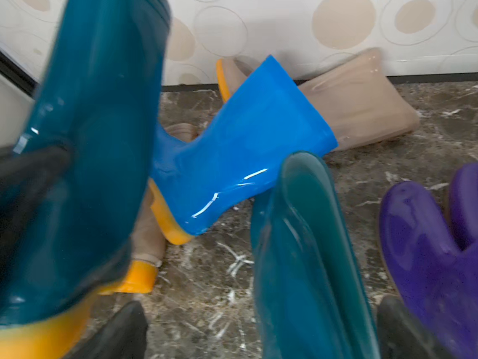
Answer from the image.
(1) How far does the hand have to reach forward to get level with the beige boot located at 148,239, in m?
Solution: Around 0.26 m to go.
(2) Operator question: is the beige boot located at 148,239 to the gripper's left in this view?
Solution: Yes
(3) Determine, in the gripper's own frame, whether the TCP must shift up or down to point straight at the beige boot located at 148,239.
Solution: You'd move down.
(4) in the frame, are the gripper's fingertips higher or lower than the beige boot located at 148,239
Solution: The gripper's fingertips are lower in the frame.
